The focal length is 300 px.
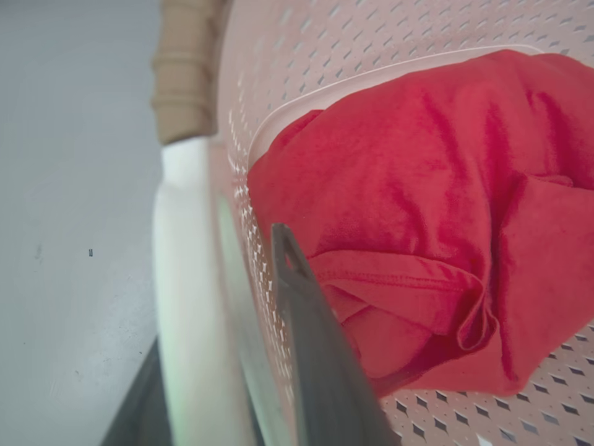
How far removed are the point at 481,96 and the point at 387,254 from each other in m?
0.123

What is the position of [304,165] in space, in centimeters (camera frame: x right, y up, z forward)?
(0.5, 3.9, 20.8)

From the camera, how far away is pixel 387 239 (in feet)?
0.674

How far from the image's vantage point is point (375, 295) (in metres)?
0.190

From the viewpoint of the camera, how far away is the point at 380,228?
0.204 metres

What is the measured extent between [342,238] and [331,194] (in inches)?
1.18

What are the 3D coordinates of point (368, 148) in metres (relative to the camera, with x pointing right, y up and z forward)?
(0.046, 0.049, 0.203)

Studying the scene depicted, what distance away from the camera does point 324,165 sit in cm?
20.5

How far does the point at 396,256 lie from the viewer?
0.648 feet

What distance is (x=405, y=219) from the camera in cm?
20.4

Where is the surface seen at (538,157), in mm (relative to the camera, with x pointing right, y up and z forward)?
(162, 44, 217)

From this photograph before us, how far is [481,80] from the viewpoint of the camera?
0.209 m

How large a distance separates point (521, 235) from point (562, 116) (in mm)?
92

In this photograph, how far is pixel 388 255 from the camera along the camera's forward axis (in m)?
0.197

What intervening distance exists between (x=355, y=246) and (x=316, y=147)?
72 millimetres

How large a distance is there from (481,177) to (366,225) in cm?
8.1

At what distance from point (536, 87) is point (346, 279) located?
18.9 centimetres

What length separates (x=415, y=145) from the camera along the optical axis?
8.08 inches
